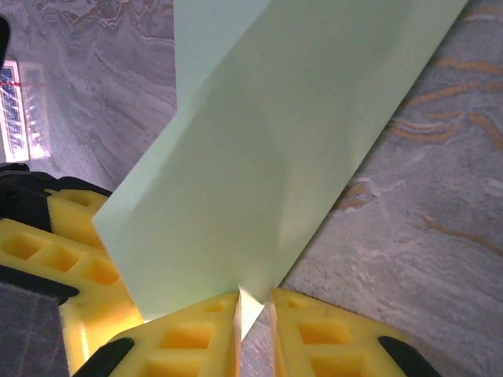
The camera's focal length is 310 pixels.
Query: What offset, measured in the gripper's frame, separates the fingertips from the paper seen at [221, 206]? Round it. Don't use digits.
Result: left one centimetre; up four centimetres; back zero centimetres
